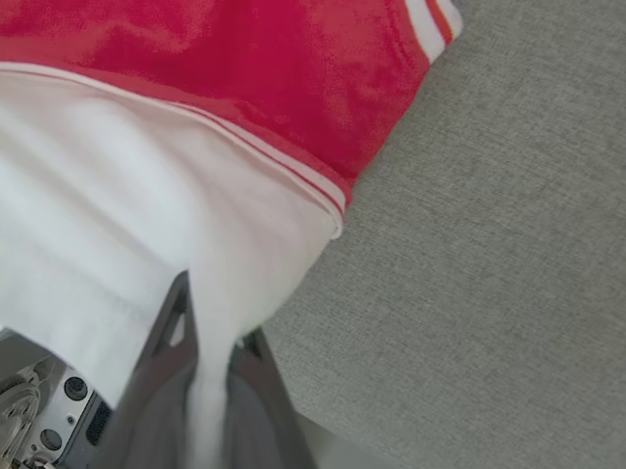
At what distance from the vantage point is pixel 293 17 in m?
0.183

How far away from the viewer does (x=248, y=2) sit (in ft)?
0.607

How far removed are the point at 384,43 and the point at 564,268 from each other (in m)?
0.107

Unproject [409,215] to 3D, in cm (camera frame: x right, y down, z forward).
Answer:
(3.7, -0.7, 20.5)

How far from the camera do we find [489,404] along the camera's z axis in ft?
0.693

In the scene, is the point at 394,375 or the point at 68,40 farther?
the point at 394,375

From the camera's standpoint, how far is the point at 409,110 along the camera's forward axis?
19.9cm

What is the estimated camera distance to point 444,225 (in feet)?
0.667

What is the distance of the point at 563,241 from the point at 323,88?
0.106m

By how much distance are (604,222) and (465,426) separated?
0.096 m

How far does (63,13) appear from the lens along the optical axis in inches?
7.29

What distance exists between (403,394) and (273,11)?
167 mm

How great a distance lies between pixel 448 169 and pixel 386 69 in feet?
0.149

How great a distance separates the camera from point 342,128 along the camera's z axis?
190 millimetres

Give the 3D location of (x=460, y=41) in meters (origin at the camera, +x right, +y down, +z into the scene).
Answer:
(0.053, -0.071, 0.192)

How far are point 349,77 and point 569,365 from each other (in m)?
0.140

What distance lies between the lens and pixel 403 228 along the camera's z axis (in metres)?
0.206

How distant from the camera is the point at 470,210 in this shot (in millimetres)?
201

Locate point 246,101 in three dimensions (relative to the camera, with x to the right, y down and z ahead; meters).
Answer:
(-0.026, -0.052, 0.185)

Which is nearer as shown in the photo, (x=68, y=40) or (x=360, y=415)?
(x=68, y=40)
